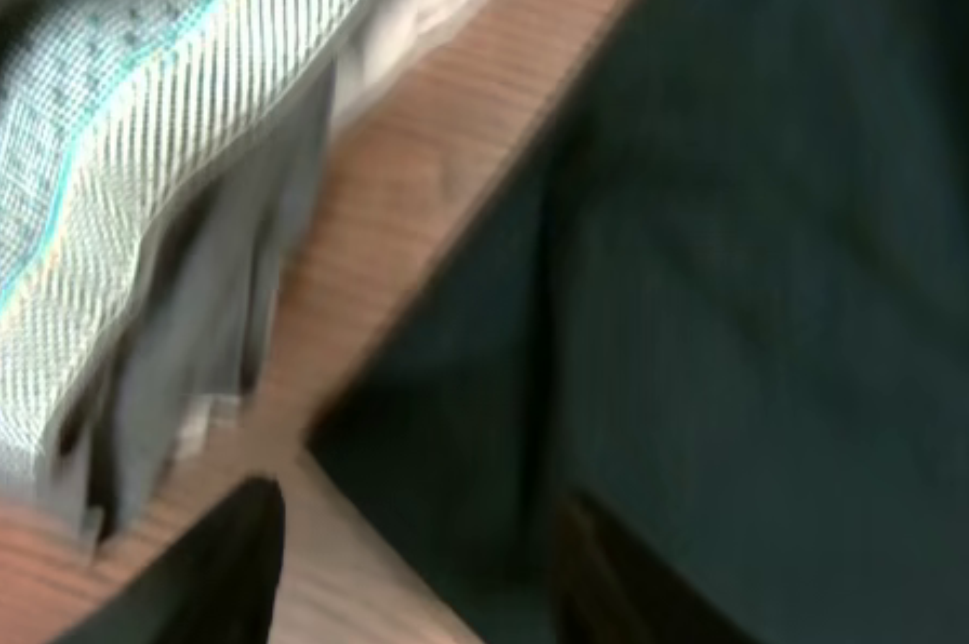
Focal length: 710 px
the black cloth at pixel column 751, row 331 sideways distance from gripper: Right: 93 mm
fingertips to the black cloth at pixel column 751, row 331 along approach axis: 96 mm
